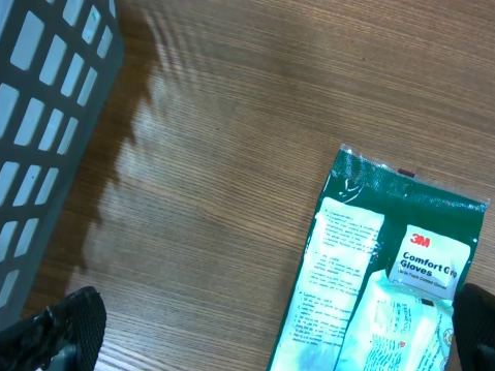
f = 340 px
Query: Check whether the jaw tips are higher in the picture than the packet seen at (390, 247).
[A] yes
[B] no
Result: [B] no
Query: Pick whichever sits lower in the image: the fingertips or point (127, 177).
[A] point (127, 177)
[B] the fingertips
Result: [B] the fingertips
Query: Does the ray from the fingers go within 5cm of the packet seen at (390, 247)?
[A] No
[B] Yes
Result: [A] No
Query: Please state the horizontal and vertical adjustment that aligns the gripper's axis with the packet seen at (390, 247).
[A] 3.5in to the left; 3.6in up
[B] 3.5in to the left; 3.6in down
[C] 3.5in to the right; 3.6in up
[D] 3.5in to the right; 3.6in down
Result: [D] 3.5in to the right; 3.6in down
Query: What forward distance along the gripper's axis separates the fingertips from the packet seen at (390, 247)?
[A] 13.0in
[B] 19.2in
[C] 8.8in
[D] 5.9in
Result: [D] 5.9in
